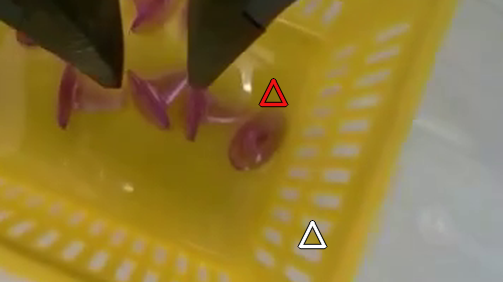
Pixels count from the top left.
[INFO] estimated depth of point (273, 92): 16.2cm
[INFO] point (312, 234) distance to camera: 12.2cm
